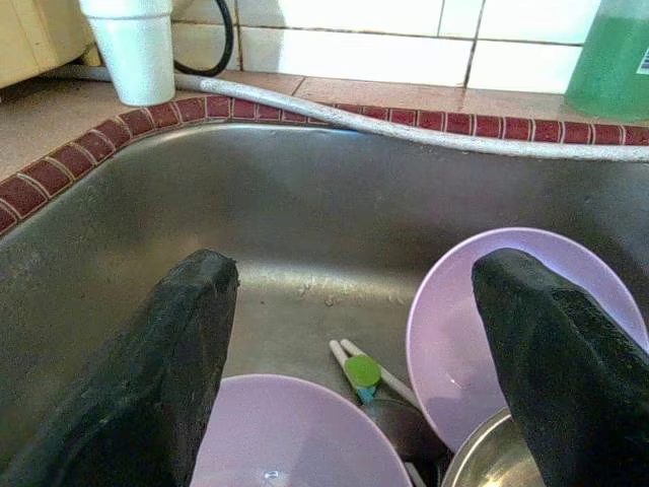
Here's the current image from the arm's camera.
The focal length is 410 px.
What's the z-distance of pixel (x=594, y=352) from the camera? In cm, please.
6.2 cm
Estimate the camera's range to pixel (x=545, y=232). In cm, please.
25.4 cm
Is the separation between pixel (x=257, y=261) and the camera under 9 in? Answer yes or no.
no
